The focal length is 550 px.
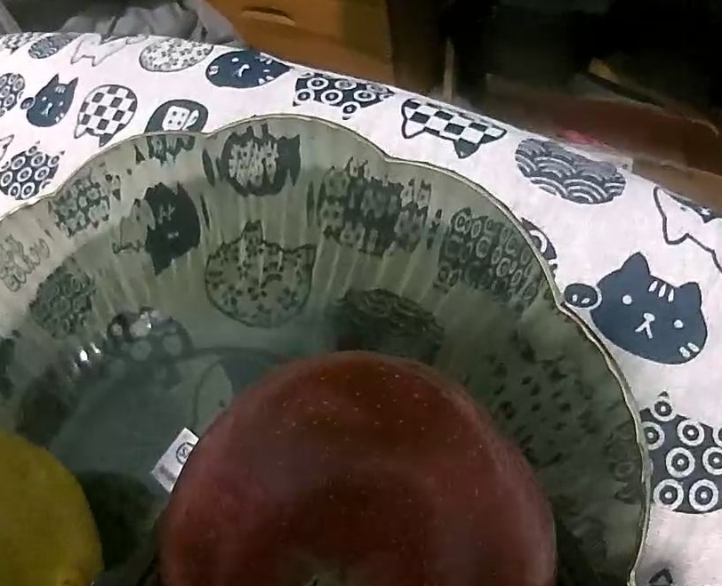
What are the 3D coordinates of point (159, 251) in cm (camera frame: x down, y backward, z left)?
(-1.8, -20.6, 7.9)

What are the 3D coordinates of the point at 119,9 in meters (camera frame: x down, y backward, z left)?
(-0.383, -0.600, 0.307)

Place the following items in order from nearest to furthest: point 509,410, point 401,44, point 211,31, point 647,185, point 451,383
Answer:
1. point 451,383
2. point 509,410
3. point 647,185
4. point 401,44
5. point 211,31

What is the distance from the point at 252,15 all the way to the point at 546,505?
0.773m

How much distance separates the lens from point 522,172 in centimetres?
18.5

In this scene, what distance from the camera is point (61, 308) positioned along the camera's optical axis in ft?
0.678

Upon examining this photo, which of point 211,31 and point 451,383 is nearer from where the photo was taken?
point 451,383

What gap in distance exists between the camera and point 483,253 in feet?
0.566

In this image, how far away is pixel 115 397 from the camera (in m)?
0.188

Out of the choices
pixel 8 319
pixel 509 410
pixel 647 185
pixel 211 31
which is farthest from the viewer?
pixel 211 31

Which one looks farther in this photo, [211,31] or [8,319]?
[211,31]

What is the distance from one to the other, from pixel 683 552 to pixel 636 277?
0.287ft

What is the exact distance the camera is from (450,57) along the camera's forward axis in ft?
2.275

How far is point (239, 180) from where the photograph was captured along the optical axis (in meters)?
0.205

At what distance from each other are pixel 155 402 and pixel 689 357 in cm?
18.1

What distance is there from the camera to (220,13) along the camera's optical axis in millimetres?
718

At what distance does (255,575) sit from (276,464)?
17 millimetres

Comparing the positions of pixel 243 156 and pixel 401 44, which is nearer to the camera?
pixel 243 156

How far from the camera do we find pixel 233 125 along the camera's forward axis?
0.213 metres

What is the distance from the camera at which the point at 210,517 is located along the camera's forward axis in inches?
2.99

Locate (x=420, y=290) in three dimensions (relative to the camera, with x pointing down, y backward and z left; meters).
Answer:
(-0.001, -0.179, -0.019)

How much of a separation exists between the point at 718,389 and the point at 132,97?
0.275 metres

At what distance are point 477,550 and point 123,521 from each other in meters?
0.141
